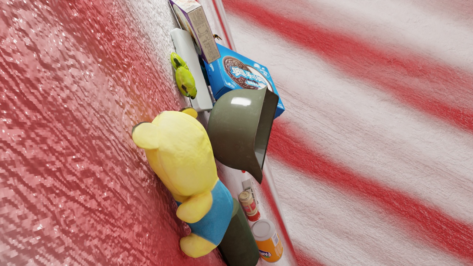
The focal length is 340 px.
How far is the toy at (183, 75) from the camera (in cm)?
70.4
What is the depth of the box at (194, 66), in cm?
82.5
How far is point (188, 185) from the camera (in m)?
0.440
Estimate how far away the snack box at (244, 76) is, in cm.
100.7
